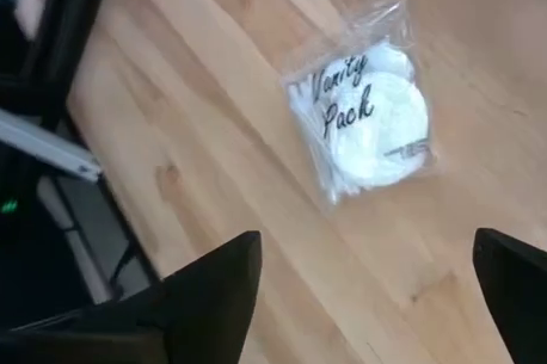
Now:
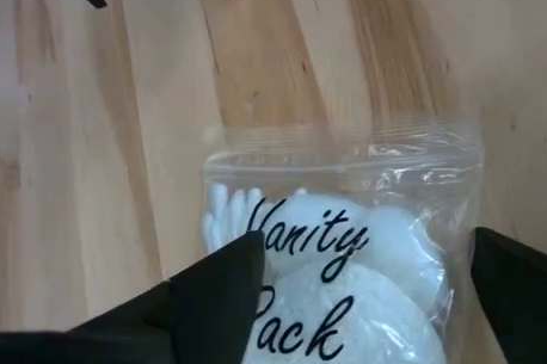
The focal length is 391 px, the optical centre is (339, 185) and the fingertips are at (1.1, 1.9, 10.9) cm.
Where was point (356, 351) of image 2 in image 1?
[380, 104]
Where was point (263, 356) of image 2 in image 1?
[342, 130]
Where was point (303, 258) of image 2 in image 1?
[340, 83]
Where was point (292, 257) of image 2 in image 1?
[338, 86]
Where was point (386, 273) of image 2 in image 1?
[379, 69]
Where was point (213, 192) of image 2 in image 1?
[289, 92]
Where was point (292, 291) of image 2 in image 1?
[343, 99]
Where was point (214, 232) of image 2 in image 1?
[298, 106]
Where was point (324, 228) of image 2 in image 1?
[347, 67]
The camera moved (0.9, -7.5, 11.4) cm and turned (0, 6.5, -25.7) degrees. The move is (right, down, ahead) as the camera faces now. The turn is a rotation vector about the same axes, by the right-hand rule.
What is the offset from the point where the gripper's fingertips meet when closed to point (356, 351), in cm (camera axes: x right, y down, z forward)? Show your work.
Match in image 1: (380, 104)
Lens distortion: small
Corrected for the turn = (380, 104) rotated by (0, -6.5, 25.7) degrees = (368, 121)
Parallax in y = 121 - 351 = -230 px
Pixels from centre = 121 - 185 = -64 px
Depth = (focal length * move down - pixels from centre * move ahead) / parallax = (391 * (-7.5) - (-64) * 11.4) / (-230) = (-2932.5 - (-729.6)) / (-230) = -2202.9 / (-230) = 9.6 cm
Right of the camera = (x - centre x) * depth / focal length = (356 - 339) * 9.6 / 391 = 0.4 cm
Down from the camera = (y - centre y) * depth / focal length = (351 - 185) * 9.6 / 391 = 4.1 cm
Offset = (right, down, depth) - fingertips = (0.4, 4.1, 9.6) - (1.1, 1.9, 10.9) = (-0.7, 2.2, -1.3) cm
Between the fingers? maybe
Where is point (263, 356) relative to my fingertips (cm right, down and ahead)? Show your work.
Match in image 1: (342, 130)
Lens distortion: small
Corrected for the turn = (342, 130) rotated by (0, -6.5, 25.7) degrees = (323, 127)
Parallax in y = 127 - 356 = -229 px
Pixels from centre = 127 - 185 = -58 px
Depth = (focal length * move down - pixels from centre * move ahead) / parallax = (391 * (-7.5) - (-58) * 11.4) / (-229) = (-2932.5 - (-661.2)) / (-229) = -2271.3 / (-229) = 9.9 cm
Right of the camera = (x - centre x) * depth / focal length = (263 - 339) * 9.9 / 391 = -1.9 cm
Down from the camera = (y - centre y) * depth / focal length = (356 - 185) * 9.9 / 391 = 4.3 cm
Offset = (right, down, depth) - fingertips = (-1.9, 4.3, 9.9) - (1.1, 1.9, 10.9) = (-3.0, 2.4, -1.0) cm
Between the fingers? no
